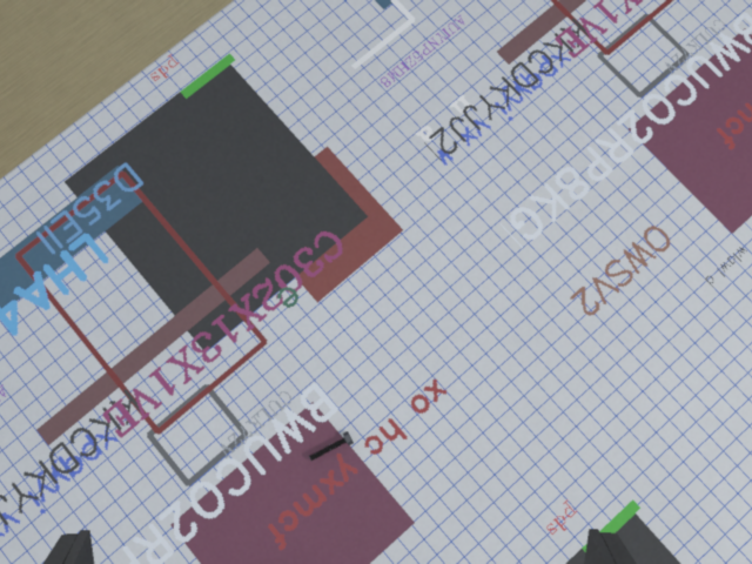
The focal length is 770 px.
tool tip to the bolt along axis (m): 0.253
tool tip to the spot at pixel <468, 167> along axis (m): 0.337
